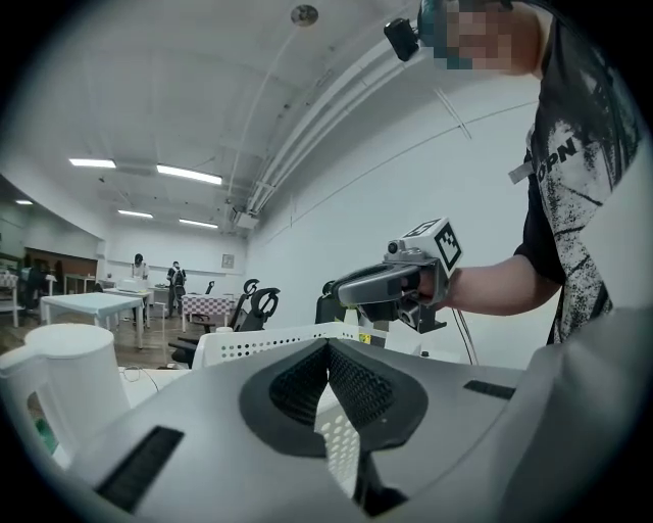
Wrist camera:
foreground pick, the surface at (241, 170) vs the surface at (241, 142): The surface at (241, 142)
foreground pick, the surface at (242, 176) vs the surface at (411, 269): The surface at (411, 269)
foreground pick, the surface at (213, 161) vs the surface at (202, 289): The surface at (213, 161)
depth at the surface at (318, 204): 6.4 feet
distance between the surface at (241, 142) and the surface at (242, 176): 5.2 feet
